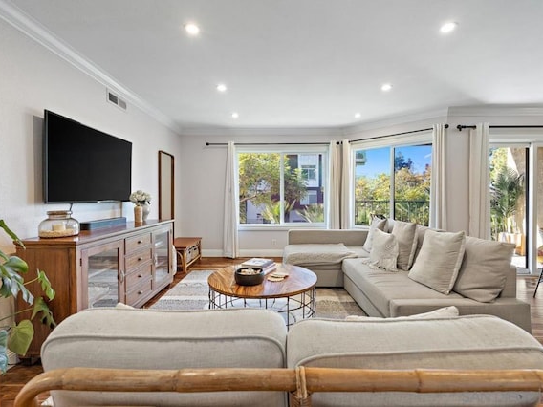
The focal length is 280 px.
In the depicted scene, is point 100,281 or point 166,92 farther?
point 166,92

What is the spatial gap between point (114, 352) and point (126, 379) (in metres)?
0.13

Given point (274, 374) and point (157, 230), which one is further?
point (157, 230)

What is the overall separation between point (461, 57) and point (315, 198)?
3.31m

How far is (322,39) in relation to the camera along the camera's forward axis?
2.32 metres

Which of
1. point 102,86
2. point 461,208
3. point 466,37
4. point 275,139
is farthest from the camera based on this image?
point 275,139

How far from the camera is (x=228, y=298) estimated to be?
3.20 m

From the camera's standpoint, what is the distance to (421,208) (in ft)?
15.0

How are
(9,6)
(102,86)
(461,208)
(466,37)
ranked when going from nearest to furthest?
(9,6), (466,37), (102,86), (461,208)

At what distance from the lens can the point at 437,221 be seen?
417 cm

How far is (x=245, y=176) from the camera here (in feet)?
18.3

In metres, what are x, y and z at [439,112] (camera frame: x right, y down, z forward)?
(2.49, -1.36, 4.17)

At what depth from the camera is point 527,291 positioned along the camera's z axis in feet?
11.5

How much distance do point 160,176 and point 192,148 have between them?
1.15m

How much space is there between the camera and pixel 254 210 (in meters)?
5.62

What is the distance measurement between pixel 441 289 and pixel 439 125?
2.91 m

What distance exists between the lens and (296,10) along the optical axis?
1951 mm

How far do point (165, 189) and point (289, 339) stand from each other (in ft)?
14.7

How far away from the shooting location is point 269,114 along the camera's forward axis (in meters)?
4.42

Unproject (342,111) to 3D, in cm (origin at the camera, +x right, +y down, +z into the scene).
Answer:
(110, -142, 432)

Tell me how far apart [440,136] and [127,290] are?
14.8ft

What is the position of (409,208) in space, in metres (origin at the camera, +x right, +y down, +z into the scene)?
(2.31, 0.09, 4.69)

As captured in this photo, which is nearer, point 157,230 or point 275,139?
point 157,230
